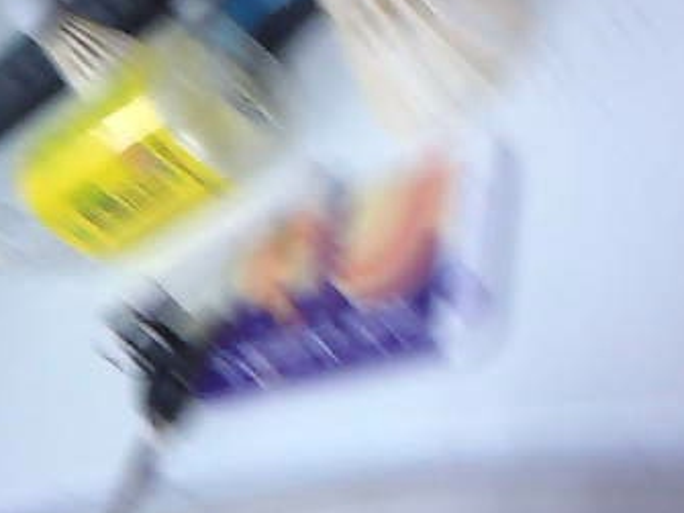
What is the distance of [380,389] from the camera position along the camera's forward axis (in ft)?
0.810

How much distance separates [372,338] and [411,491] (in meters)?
0.040

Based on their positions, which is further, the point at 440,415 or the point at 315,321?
the point at 315,321

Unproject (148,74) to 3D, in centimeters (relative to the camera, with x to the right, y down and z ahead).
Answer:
(-7.2, -6.8, 33.8)

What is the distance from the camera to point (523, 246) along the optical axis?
239mm

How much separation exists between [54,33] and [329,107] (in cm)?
20.3

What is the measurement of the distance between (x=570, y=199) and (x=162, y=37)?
0.184 meters

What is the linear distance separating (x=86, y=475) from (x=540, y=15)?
0.215 m

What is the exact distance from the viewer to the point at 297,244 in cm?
30.3

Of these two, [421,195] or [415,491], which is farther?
[421,195]

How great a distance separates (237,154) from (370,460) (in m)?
0.144

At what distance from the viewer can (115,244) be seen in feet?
1.276

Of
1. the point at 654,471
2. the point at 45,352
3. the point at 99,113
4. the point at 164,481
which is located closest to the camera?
the point at 654,471

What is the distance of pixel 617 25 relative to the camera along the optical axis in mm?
262

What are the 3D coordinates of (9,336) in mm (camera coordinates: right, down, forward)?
(-161, 39, 444)

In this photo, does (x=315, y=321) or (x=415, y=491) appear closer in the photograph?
(x=415, y=491)

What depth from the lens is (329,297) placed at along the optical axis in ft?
0.904

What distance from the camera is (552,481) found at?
21.5cm

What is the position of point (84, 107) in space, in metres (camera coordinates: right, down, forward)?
(-0.104, -0.060, 0.366)

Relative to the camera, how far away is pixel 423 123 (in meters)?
0.290

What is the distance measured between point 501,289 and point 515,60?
0.077 meters

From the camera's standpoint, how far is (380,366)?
24.8 cm

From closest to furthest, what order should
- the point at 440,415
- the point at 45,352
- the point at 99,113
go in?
1. the point at 440,415
2. the point at 99,113
3. the point at 45,352
